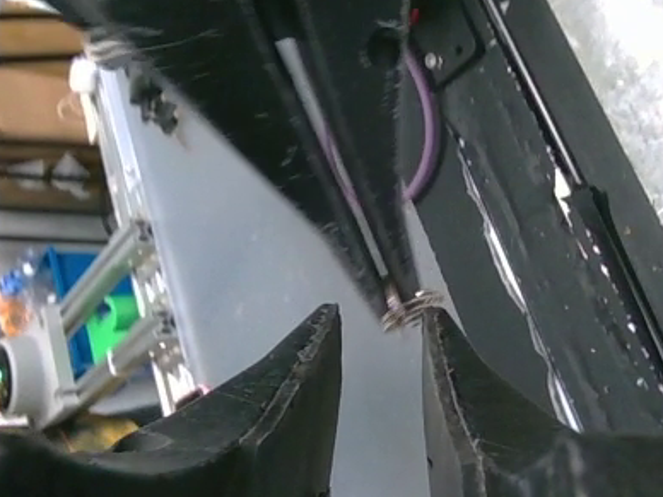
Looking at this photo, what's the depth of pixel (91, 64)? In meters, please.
About 0.952 m.
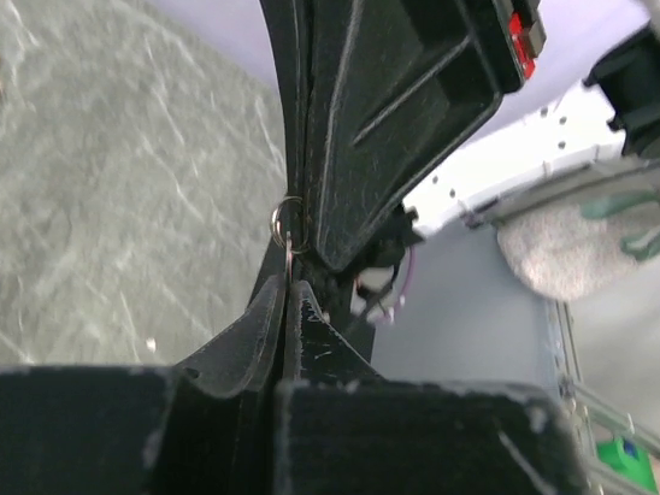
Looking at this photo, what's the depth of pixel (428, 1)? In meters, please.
About 0.134 m.
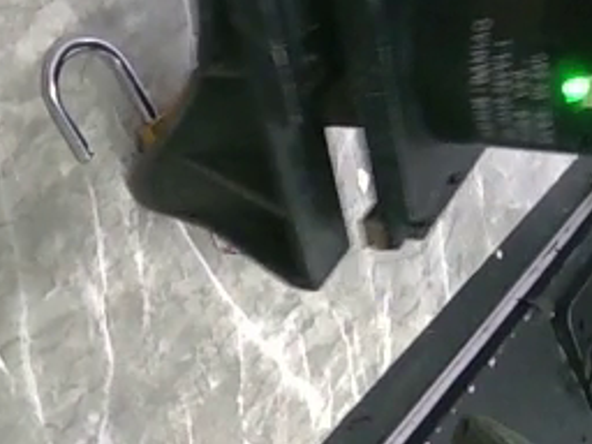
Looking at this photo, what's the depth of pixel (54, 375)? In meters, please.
About 0.266 m.
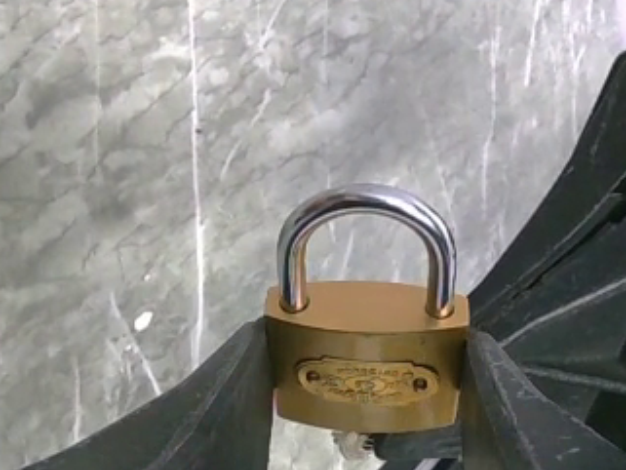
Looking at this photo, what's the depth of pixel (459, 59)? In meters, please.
About 0.434 m.
